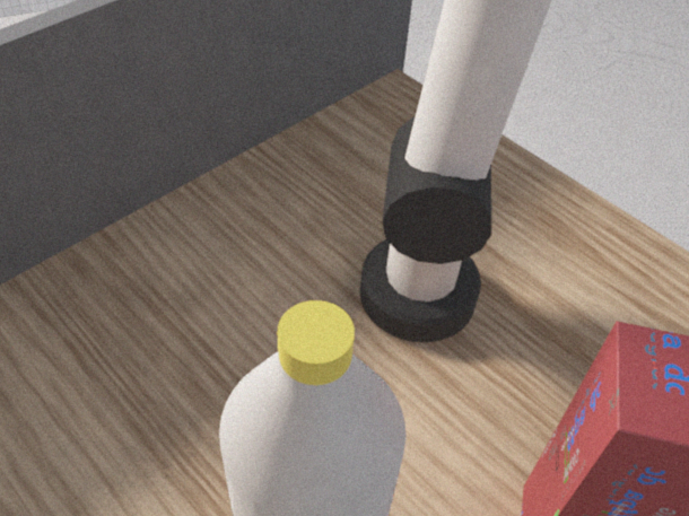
Prompt: Distance from camera: which is greater, the bottle at pixel <312, 470> or the box at pixel <643, 460>?
Response: the box

Prompt: Quick check: how far is the bottle at pixel <312, 470> from the box at pixel <643, 460>?
Response: 18.3 cm

Prompt: Pixel <530, 42> — depth?
Response: 46.4 cm

Prompt: camera to pixel <613, 334> distance pls
Response: 40.8 cm

Prompt: How far is pixel <603, 510> from where the picture was taken?
Response: 42.8 cm

Prompt: Give the depth of pixel <529, 420> relative to the camera.
Response: 61.4 cm

